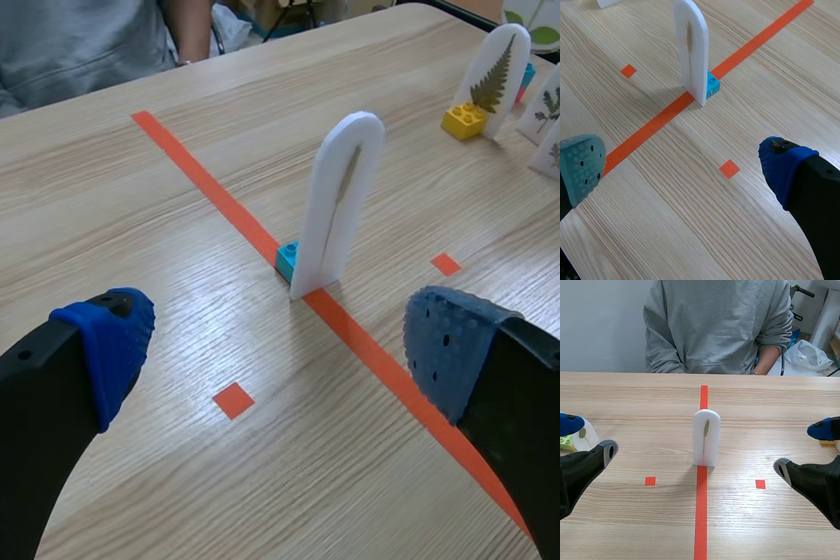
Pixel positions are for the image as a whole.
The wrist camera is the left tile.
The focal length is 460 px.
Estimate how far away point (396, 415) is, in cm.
30.1
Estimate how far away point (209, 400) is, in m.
0.30
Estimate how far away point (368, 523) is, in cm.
26.1
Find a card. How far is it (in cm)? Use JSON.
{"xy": [337, 199], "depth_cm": 28.6}
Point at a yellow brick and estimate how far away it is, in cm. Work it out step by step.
Location: (464, 118)
Edge pixels: (447, 112), (482, 130)
Span in the image = sqrt((482 - 447)^2 + (130 - 112)^2) = 39 px
True span: about 4.4 cm
Depth = focal length * true span / span in the image = 460 * 4.4 / 39 = 51.9 cm
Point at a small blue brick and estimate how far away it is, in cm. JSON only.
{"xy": [286, 258], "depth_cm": 35.4}
